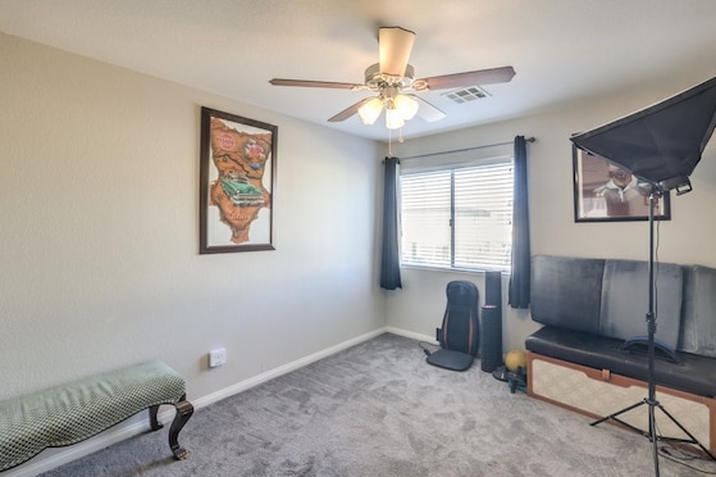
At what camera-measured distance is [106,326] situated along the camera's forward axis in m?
2.30

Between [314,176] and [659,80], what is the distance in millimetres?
2829

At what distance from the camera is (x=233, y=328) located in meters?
2.94

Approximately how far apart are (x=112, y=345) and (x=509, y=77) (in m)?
2.77

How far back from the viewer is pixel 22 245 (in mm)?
2010

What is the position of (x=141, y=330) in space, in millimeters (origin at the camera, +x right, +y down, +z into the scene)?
(-1455, 618, 2453)

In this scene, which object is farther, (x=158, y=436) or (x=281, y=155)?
(x=281, y=155)

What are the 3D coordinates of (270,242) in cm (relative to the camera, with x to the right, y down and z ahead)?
(-76, 4, 316)

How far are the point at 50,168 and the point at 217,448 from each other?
191 cm

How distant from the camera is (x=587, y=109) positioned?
9.50 feet

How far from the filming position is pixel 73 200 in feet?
7.11

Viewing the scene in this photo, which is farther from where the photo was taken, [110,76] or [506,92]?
[506,92]

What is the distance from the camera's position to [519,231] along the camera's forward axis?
321cm

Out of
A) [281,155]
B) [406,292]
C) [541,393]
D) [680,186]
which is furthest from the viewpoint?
[406,292]

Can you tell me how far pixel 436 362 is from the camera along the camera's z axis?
11.2 feet

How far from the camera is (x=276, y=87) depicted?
261 centimetres

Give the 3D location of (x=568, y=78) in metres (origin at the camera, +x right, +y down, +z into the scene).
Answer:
(1.46, -1.11, 2.42)

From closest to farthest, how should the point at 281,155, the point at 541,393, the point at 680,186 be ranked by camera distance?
the point at 680,186 → the point at 541,393 → the point at 281,155

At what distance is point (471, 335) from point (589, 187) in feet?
5.66

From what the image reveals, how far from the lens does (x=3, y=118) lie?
1942 millimetres

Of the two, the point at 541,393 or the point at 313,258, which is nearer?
the point at 541,393

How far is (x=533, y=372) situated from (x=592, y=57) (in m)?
2.22

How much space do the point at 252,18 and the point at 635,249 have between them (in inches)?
121
